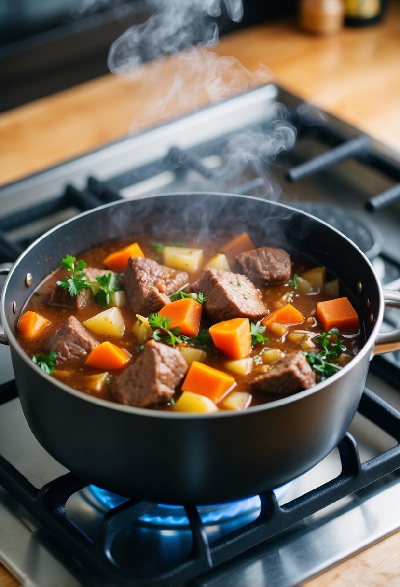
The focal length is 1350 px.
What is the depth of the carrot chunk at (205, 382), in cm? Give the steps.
Edge pixels: (187, 370), (233, 388)
Real span ~ 2.8 cm
Apparent span = sqrt((233 - 187)**2 + (388 - 370)**2) = 49 px
Distance from the camera = focal length * real span / apparent span = 1350 * 2.8 / 49 = 77.1 cm
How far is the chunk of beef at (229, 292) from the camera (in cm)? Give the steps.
Edge pixels: (191, 289), (258, 289)
Real span ~ 4.2 cm
Apparent span = 258 - 191 = 67 px
Distance from the camera = focal length * real span / apparent span = 1350 * 4.2 / 67 = 84.6 cm
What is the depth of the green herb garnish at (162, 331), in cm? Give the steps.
Edge pixels: (149, 316), (177, 344)
Real span ~ 2.4 cm
Apparent span = sqrt((177 - 149)**2 + (344 - 316)**2) = 40 px
Distance from the camera = focal length * real span / apparent span = 1350 * 2.4 / 40 = 81.0 cm
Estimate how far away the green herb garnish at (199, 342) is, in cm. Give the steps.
Edge pixels: (205, 329), (216, 354)
Real span ~ 1.6 cm
Apparent span = sqrt((216 - 205)**2 + (354 - 329)**2) = 27 px
Distance from the camera = focal length * real span / apparent span = 1350 * 1.6 / 27 = 80.0 cm
